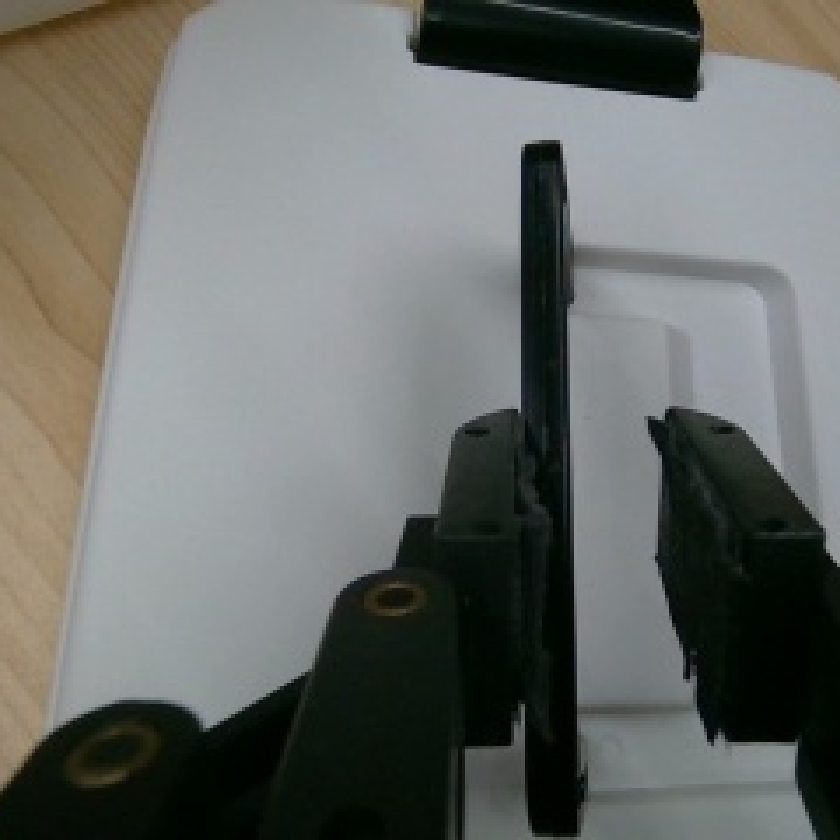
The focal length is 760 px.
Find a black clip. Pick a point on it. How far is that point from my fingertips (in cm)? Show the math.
Where the fingertips would meet: pixel (587, 463), depth ≈ 11.2 cm
Black clip: pixel (558, 47), depth ≈ 17.9 cm
Ahead = object depth - fingertip depth = 17.9 - 11.2 = 6.7 cm
Right of the fingertips ≈ -0.2 cm
Down from the fingertips ≈ -9.4 cm
Distance = √(ahead² + right² + down²) = √(6.7² + (-0.2)² + (-9.4)²) = 11.5 cm
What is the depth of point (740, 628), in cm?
7.6
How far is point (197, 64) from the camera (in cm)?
16.4
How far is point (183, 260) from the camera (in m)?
0.15
